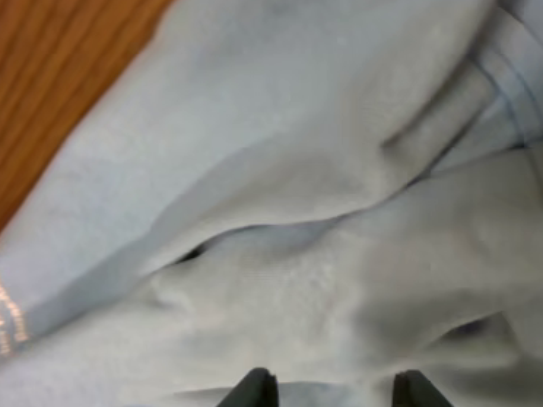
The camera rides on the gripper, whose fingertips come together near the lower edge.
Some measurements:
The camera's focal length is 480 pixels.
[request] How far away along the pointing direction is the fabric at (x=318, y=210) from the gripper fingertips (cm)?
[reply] about 7.4 centimetres
